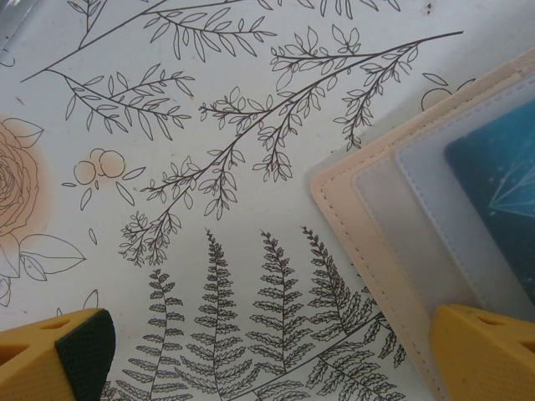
Say how far the tool tip is from the teal card at [501, 184]. Round it. Say it as you would aloud.
Answer: seven centimetres
